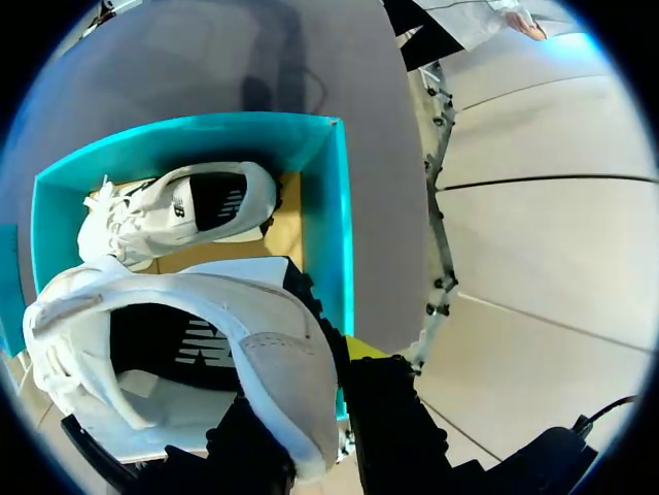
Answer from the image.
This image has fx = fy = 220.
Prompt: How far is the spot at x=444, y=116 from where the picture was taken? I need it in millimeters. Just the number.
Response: 1249

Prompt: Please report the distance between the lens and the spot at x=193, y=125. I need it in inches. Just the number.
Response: 4.9

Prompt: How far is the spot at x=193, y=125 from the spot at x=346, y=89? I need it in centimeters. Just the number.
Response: 29.1

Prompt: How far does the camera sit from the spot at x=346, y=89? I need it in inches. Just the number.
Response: 11.9

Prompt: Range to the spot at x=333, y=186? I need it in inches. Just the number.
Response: 7.1

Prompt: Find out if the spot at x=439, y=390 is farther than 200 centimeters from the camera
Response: no

